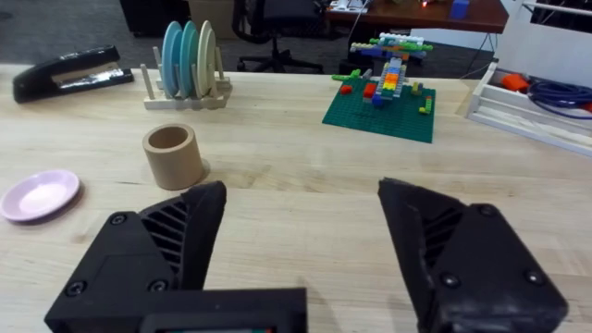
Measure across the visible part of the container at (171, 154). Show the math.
Real span ≈ 5.6 cm
Opposite edges: (150, 165), (198, 148)
Apparent span = √((198 − 150)² + (165 − 148)²) = 51 px
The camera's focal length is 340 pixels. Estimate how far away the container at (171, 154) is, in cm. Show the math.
Distance from the camera = focal length × real span / apparent span = 340 × 5.6 / 51 = 37.3 cm
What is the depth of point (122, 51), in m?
2.868
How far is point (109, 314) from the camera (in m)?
0.102
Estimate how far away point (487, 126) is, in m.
0.509
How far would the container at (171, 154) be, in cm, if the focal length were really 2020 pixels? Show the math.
Distance from the camera = focal length × real span / apparent span = 2020 × 5.6 / 51 = 221.8 cm
